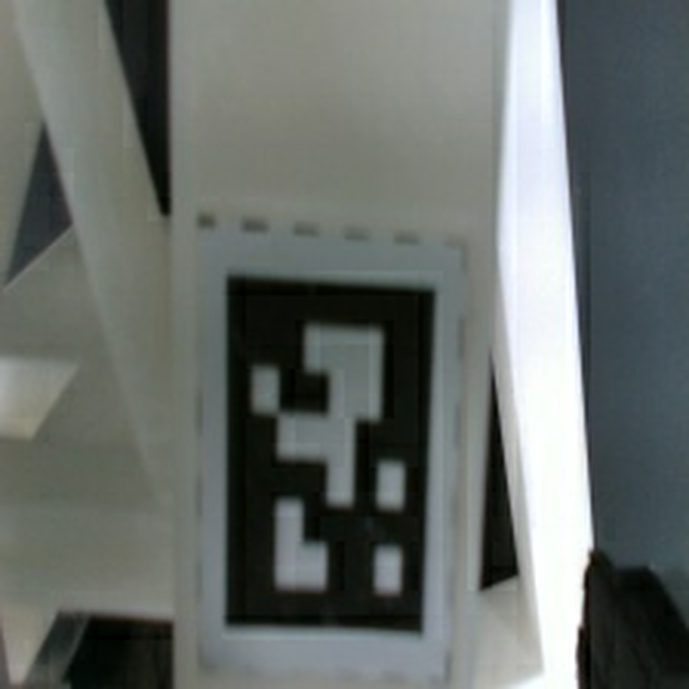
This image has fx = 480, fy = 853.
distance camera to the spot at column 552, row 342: 0.152 meters.
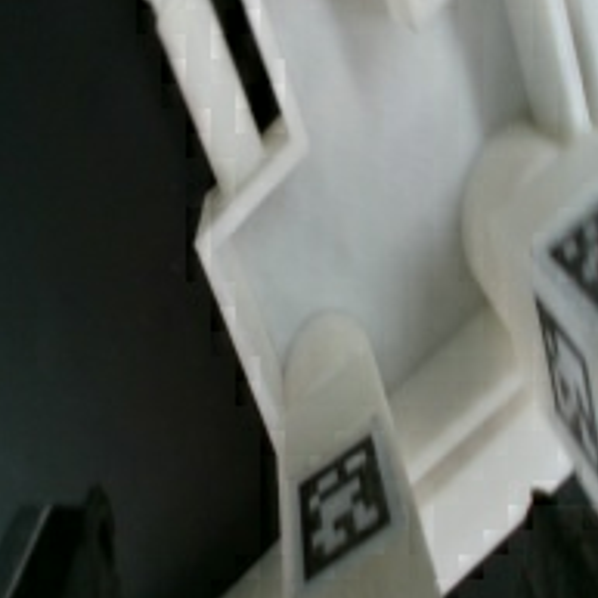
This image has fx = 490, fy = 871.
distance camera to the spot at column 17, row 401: 0.168 meters.
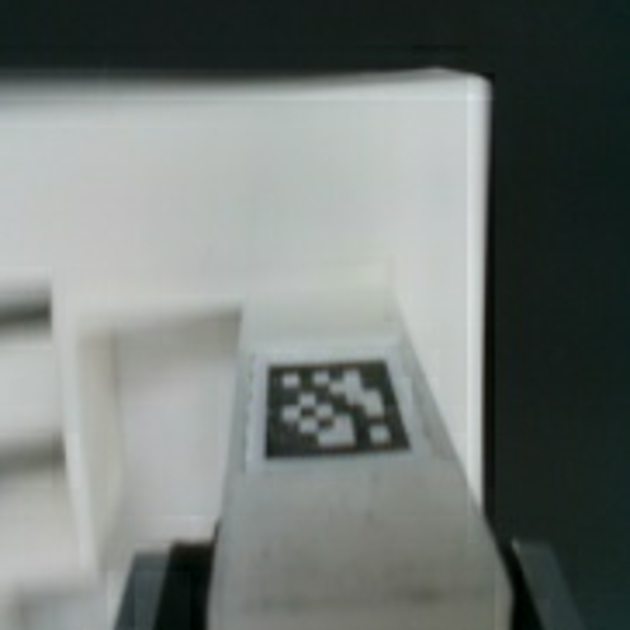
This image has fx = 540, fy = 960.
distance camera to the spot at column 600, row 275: 0.153 meters.
